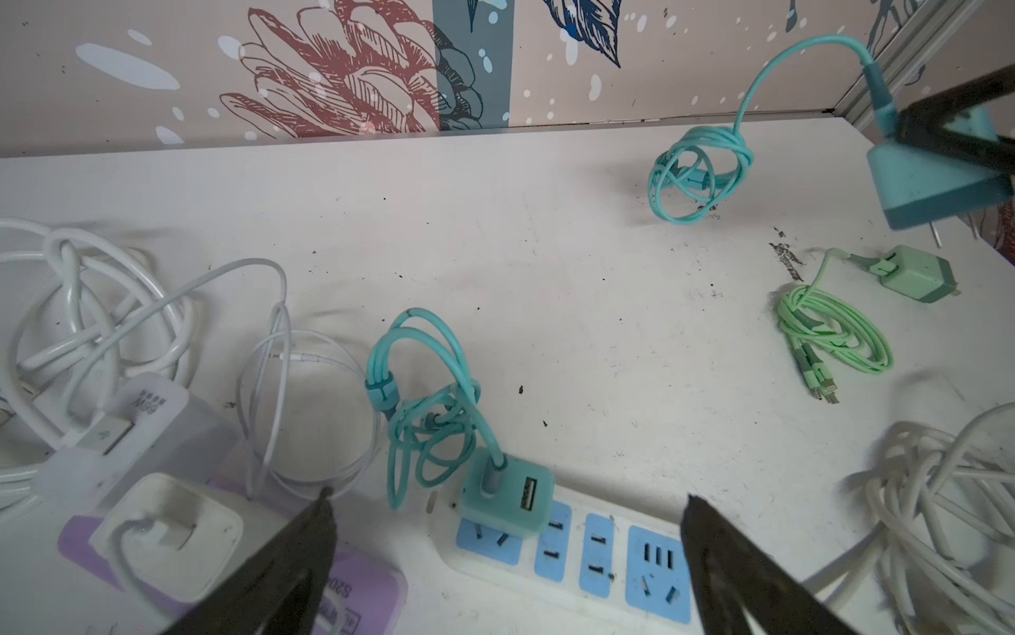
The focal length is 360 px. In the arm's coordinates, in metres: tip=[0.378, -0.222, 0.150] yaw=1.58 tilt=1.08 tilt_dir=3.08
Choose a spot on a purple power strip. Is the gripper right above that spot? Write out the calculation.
Purple power strip: at (371, 587)
Going straight down, the gripper lands at: (478, 541)
Offset right in the picture ≈ -0.049 m
Offset up in the picture ≈ -0.019 m
Picture right, in the arm's axes = (cos(yaw), sin(yaw)) = (cos(1.58), sin(1.58)) = (-0.009, 1.000)
Picture up, in the arm's axes = (-sin(yaw), cos(yaw)) = (-1.000, -0.009)
Move = offset right · picture right + offset up · picture up = -0.049 · (-0.009, 1.000) + (-0.019) · (-1.000, -0.009) = (0.019, -0.049) m
Target = tip + move = (0.378, -0.222) + (0.019, -0.049) = (0.397, -0.271) m
Distance to move = √(0.019² + (-0.049)²) = 0.053 m
Lined up (within 0.02 m)? 0.053 ≥ 0.02, so no
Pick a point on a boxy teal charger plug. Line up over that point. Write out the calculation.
Boxy teal charger plug: at (505, 501)
Going straight down, the gripper lands at: (478, 541)
Offset right in the picture ≈ 0.009 m
Offset up in the picture ≈ 0.011 m
Picture right, in the arm's axes = (cos(yaw), sin(yaw)) = (cos(1.58), sin(1.58)) = (-0.009, 1.000)
Picture up, in the arm's axes = (-sin(yaw), cos(yaw)) = (-1.000, -0.009)
Move = offset right · picture right + offset up · picture up = 0.009 · (-0.009, 1.000) + 0.011 · (-1.000, -0.009) = (-0.011, 0.009) m
Target = tip + move = (0.378, -0.222) + (-0.011, 0.009) = (0.367, -0.213) m
Distance to move = √((-0.011)² + 0.009²) = 0.014 m
Lined up already (within 0.02 m)? 0.014 < 0.02, so yes
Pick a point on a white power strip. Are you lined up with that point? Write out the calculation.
White power strip: at (618, 567)
Going straight down, the gripper lands at: (478, 541)
Offset right in the picture ≈ 0.074 m
Offset up in the picture ≈ -0.012 m
Picture right, in the arm's axes = (cos(yaw), sin(yaw)) = (cos(1.58), sin(1.58)) = (-0.009, 1.000)
Picture up, in the arm's axes = (-sin(yaw), cos(yaw)) = (-1.000, -0.009)
Move = offset right · picture right + offset up · picture up = 0.074 · (-0.009, 1.000) + (-0.012) · (-1.000, -0.009) = (0.011, 0.074) m
Target = tip + move = (0.378, -0.222) + (0.011, 0.074) = (0.389, -0.148) m
Distance to move = √(0.011² + 0.074²) = 0.075 m
Lined up (within 0.02 m)? 0.075 ≥ 0.02, so no
